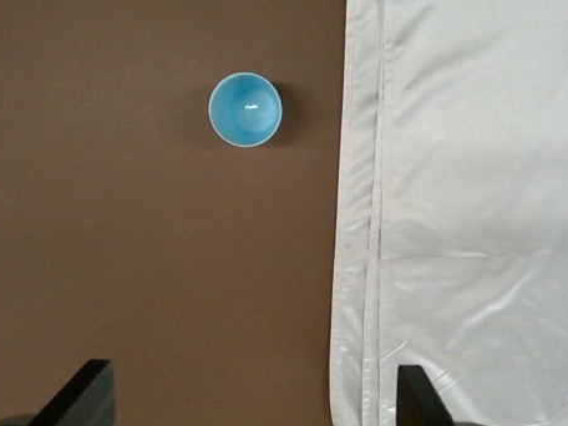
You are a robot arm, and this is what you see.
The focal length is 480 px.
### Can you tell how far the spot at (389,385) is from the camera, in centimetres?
about 62.5 cm

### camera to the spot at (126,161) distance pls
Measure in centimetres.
about 59.4 cm

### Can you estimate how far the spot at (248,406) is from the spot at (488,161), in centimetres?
about 43.8 cm

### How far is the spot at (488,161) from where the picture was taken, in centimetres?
about 56.5 cm

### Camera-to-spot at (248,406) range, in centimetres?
about 64.7 cm

